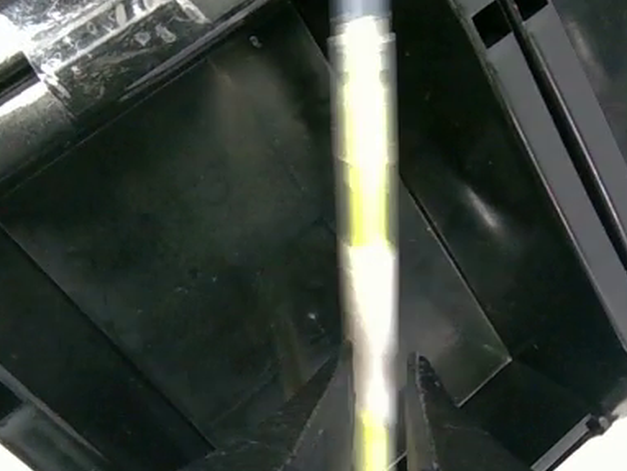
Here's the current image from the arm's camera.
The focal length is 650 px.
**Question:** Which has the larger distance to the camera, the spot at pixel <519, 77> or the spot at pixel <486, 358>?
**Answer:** The spot at pixel <486, 358>.

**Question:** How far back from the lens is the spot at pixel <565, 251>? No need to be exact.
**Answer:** Around 14 centimeters.

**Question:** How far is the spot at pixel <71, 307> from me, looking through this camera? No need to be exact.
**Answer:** Around 18 centimeters.

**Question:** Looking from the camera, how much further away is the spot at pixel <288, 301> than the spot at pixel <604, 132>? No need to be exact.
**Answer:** Around 7 centimeters.

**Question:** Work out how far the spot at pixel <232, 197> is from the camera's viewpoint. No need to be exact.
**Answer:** Around 19 centimeters.

